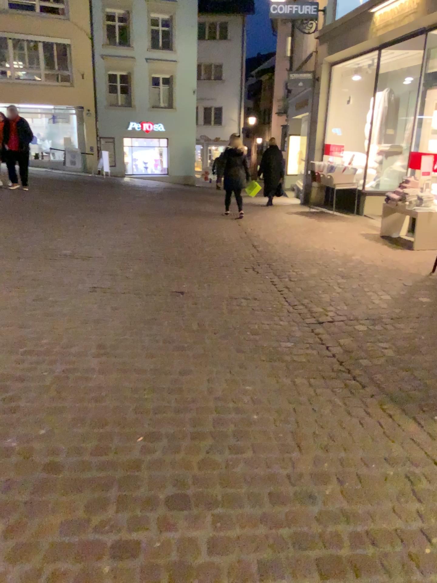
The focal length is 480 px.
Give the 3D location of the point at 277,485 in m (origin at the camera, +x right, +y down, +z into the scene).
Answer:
(0.24, 0.79, 1.91)

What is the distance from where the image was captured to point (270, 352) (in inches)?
124

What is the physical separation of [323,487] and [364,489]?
0.16m

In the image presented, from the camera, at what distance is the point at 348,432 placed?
2.31m

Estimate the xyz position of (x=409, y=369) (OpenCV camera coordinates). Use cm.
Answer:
(120, 52, 301)

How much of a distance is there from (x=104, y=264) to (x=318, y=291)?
2131 millimetres

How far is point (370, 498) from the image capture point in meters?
1.87

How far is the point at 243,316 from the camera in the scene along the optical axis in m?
3.77

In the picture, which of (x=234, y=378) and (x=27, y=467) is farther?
(x=234, y=378)

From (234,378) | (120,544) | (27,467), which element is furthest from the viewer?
(234,378)

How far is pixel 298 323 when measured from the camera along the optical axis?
3.70m

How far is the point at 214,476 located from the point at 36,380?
118cm

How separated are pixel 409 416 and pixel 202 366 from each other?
1.17 m

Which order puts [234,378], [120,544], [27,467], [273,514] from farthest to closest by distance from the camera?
[234,378] > [27,467] > [273,514] > [120,544]

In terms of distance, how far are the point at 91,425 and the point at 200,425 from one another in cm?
51

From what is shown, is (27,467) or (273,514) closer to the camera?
(273,514)

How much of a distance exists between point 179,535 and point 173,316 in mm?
2109

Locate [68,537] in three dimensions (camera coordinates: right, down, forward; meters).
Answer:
(-0.50, 0.84, 1.60)

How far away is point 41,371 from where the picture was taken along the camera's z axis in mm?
2678

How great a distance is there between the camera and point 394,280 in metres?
4.87

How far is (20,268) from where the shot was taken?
4.46 m

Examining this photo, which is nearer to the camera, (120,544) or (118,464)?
(120,544)

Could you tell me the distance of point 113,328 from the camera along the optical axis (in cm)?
334
